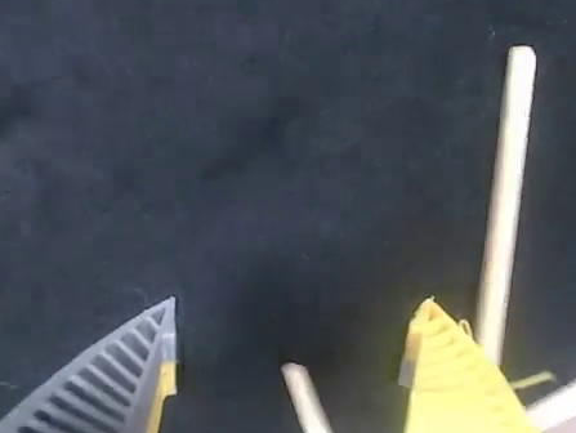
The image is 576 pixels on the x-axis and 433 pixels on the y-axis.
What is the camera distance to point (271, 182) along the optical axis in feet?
0.51

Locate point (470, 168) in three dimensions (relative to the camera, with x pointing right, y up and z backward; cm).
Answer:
(5.0, 1.3, -16.6)

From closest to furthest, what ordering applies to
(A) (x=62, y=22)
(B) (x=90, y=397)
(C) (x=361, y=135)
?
1. (B) (x=90, y=397)
2. (A) (x=62, y=22)
3. (C) (x=361, y=135)

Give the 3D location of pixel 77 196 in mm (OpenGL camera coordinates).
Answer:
(-54, 5, -147)

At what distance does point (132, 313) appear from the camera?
157 millimetres

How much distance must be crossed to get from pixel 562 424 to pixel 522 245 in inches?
2.29

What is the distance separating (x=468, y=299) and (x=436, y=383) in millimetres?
75

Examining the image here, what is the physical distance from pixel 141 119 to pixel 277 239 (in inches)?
1.89

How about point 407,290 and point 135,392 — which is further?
point 407,290

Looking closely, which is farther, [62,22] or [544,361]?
[544,361]

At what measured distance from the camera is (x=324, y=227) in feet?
0.53

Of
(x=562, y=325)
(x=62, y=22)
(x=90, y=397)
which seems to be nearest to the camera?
(x=90, y=397)

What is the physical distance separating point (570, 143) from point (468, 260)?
42 millimetres

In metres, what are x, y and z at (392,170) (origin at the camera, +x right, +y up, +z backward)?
(0.028, 0.012, -0.162)

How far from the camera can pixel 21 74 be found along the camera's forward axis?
0.14m

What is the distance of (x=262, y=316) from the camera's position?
0.539ft

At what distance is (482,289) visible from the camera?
0.17 m

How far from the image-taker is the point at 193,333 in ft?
0.53

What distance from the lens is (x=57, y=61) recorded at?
0.14 metres

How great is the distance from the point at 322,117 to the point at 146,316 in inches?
2.73

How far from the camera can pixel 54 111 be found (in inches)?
5.58

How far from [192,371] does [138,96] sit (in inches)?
3.05
